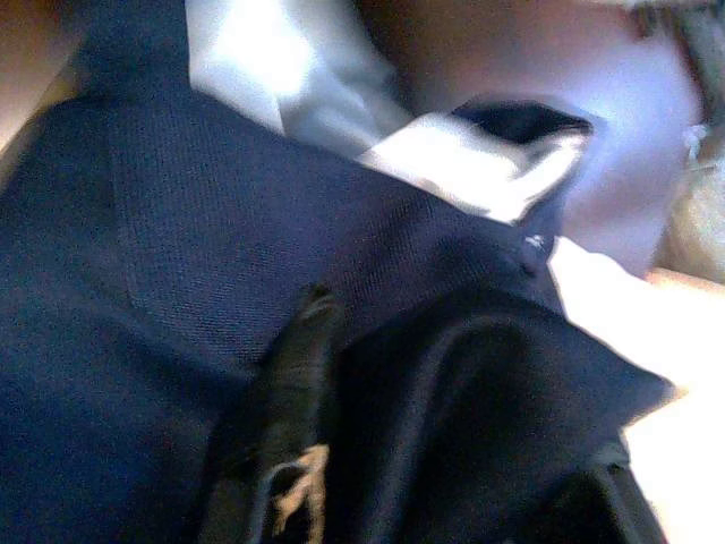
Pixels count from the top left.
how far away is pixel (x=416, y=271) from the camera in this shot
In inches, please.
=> 4.2 in.
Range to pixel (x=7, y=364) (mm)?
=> 80 mm.
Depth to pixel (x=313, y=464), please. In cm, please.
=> 6.1 cm.
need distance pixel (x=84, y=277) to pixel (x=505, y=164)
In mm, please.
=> 125 mm.
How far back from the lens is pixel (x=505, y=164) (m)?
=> 0.152 m.
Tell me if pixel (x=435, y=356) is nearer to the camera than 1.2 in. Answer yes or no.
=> No.
